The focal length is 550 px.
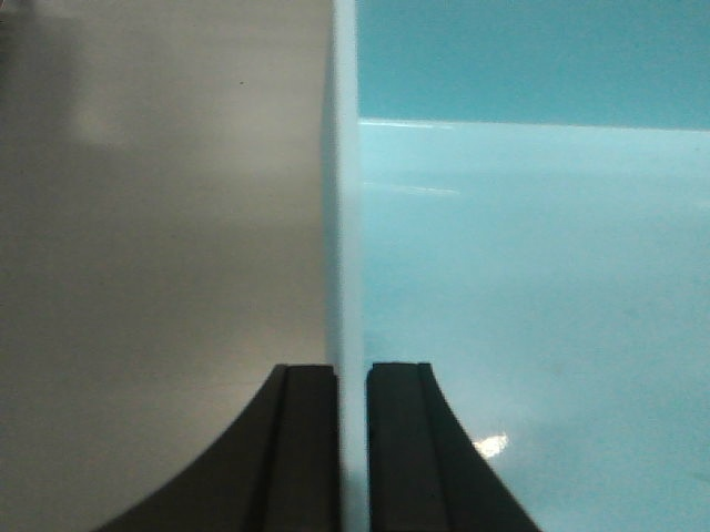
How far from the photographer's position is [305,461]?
3.18 inches

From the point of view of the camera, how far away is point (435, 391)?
0.096 metres

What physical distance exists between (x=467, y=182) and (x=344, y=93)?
0.393ft

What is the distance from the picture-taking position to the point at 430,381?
0.099m

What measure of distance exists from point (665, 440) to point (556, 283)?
7.2 centimetres

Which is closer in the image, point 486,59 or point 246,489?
point 246,489

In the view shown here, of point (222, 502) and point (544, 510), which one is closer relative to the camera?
point (222, 502)

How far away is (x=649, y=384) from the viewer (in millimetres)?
212

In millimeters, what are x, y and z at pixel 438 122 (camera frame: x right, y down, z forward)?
(40, -50, 227)

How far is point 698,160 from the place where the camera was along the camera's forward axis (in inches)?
9.02

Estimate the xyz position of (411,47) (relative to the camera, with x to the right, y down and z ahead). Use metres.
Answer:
(0.025, -0.070, 0.196)

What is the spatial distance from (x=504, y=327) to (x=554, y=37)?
0.360ft

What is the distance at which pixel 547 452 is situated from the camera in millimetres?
211

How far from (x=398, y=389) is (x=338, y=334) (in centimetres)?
2.1

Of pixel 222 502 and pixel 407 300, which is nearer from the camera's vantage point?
pixel 222 502

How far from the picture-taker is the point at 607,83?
21.5cm

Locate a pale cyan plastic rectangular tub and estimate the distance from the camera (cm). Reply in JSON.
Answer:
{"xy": [533, 278], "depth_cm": 21.3}

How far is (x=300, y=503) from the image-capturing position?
0.073m
